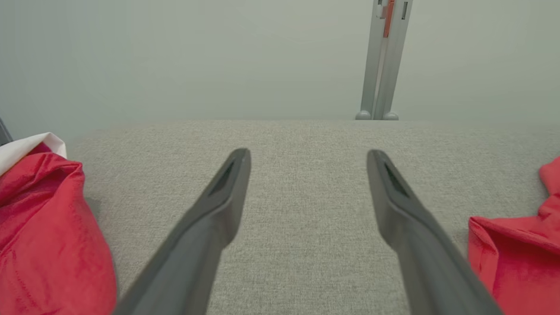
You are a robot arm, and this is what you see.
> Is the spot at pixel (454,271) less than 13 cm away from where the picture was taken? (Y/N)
Y
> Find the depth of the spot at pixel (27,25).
approximately 66.3 cm
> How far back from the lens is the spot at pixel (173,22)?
approximately 64.4 cm
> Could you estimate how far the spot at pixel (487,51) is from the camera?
approximately 62.0 cm
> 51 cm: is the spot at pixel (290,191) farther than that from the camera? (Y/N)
N
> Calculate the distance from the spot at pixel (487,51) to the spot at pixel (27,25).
approximately 105.9 cm
